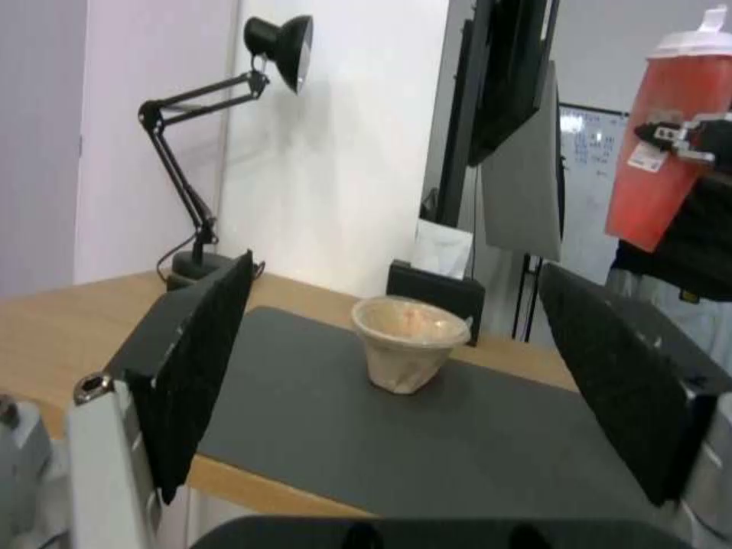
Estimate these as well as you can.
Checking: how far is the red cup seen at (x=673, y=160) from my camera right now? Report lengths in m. The camera is 0.415 m from the red cup seen at (x=673, y=160).
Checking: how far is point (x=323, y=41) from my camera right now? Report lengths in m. The camera is 0.926 m from point (x=323, y=41).
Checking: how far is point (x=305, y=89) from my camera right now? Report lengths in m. The camera is 0.940 m from point (x=305, y=89).
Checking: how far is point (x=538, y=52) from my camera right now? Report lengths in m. The camera is 0.822 m from point (x=538, y=52).
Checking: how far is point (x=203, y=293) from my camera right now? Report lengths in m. The camera is 0.102 m from point (x=203, y=293).
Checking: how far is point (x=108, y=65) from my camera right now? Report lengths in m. The camera is 0.978 m from point (x=108, y=65).
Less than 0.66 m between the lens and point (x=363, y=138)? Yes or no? no
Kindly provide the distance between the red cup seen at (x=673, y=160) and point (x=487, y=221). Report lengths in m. Roughly 1.809 m.
